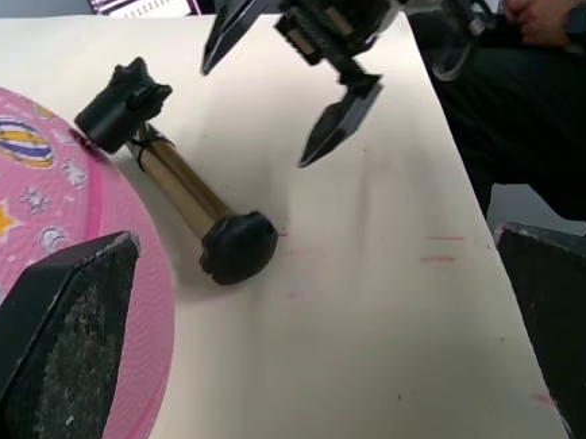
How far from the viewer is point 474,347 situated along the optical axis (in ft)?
0.886

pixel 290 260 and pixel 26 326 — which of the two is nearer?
pixel 26 326

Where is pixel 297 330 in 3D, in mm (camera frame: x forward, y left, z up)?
(279, -2, -56)

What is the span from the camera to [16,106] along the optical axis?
6.69 inches

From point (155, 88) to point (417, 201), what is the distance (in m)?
0.231

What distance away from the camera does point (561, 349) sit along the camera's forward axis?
3.35 inches

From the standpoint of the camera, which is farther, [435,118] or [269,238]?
[435,118]

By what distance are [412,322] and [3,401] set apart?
24.8 cm

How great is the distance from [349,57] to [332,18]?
0.027 m

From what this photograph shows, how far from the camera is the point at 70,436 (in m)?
0.069

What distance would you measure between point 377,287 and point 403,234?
0.051 metres

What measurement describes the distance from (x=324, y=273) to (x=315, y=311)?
0.029 metres

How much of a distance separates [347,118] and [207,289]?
128mm

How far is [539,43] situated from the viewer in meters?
0.915

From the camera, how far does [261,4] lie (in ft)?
0.896

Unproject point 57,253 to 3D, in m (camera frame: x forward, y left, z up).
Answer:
(0.083, 0.037, -0.005)

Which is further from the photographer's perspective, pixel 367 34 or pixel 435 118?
pixel 435 118

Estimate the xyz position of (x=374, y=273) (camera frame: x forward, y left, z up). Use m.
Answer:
(0.312, -0.047, -0.030)

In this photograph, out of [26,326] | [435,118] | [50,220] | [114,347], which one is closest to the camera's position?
[26,326]

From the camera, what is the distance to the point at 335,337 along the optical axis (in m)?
0.276

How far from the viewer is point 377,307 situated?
29.1cm

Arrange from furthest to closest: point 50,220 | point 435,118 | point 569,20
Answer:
point 569,20
point 435,118
point 50,220

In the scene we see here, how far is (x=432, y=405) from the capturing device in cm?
24.4
